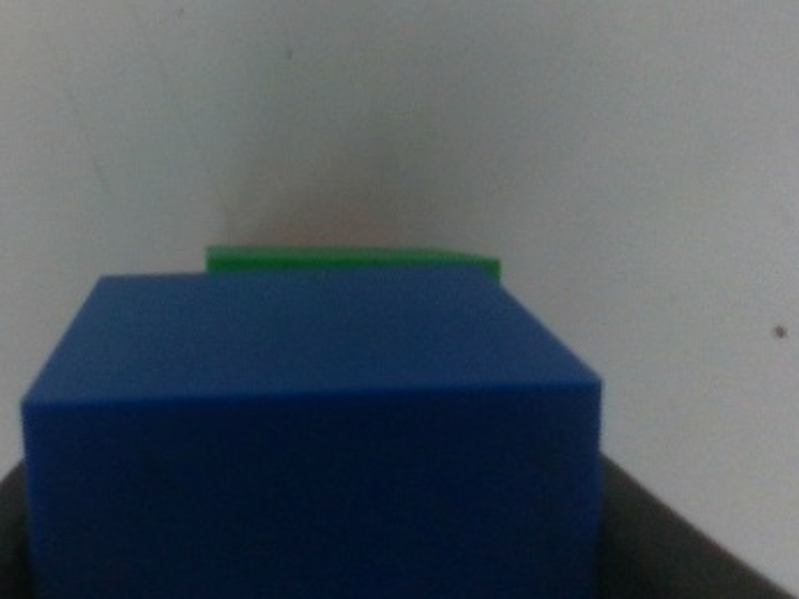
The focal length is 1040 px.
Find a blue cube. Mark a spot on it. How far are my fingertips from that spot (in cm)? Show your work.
Where the fingertips would meet: pixel (320, 513), depth: about 11.9 cm
Blue cube: pixel (312, 466), depth: about 9.9 cm
Forward = object depth - fingertip depth = 9.9 - 11.9 = -2.0 cm
Right of the fingertips: about -0.1 cm
Down from the fingertips: about -0.9 cm
Total distance = sqrt(forward^2 + right^2 + down^2) = sqrt((-2.0)^2 + (-0.1)^2 + (-0.9)^2) = 2.2 cm
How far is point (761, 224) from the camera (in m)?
0.28
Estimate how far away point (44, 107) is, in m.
0.27
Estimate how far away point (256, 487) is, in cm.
9.9
